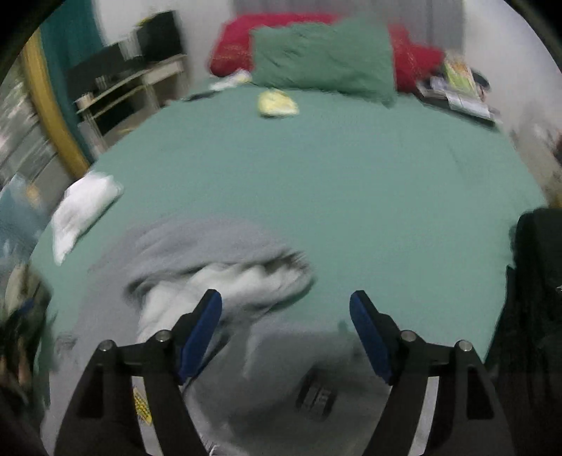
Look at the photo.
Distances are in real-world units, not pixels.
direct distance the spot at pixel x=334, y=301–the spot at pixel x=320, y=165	227 mm
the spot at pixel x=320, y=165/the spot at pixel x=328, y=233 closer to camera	the spot at pixel x=328, y=233
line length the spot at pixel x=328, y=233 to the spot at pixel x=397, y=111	489 mm
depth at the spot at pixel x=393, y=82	492 mm
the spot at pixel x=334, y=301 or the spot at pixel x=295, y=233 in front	the spot at pixel x=334, y=301
